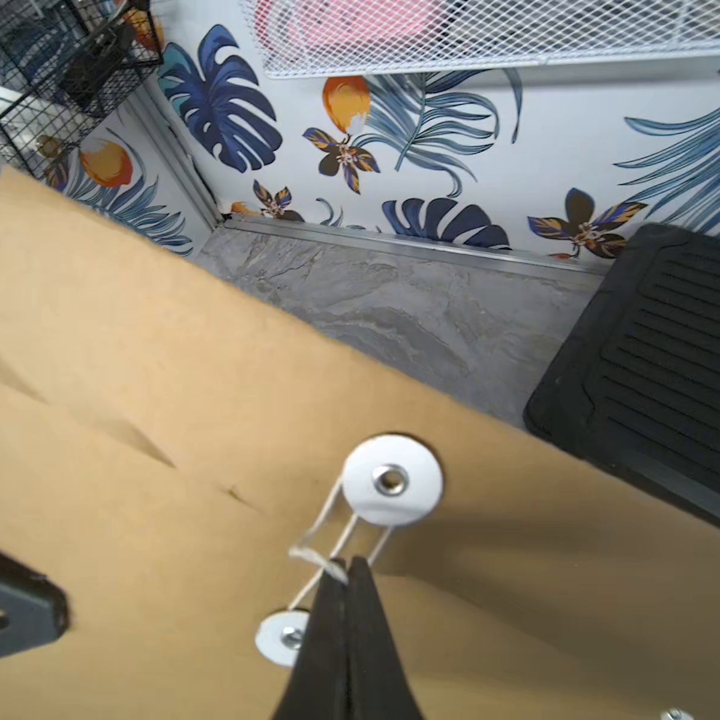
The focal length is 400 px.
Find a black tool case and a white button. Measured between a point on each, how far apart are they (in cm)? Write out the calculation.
Black tool case: pixel (697, 333), depth ≈ 39.3 cm
White button: pixel (393, 476), depth ≈ 9.9 cm
Offset across the image ≈ 33.3 cm
Depth offset = 39.3 − 9.9 = 29.4 cm
Distance = √(offset across the image² + depth offset²) = √(33.3² + 29.4²) = 44.4 cm
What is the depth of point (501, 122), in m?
0.473
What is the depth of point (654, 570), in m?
0.095
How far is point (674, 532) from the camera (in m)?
0.092
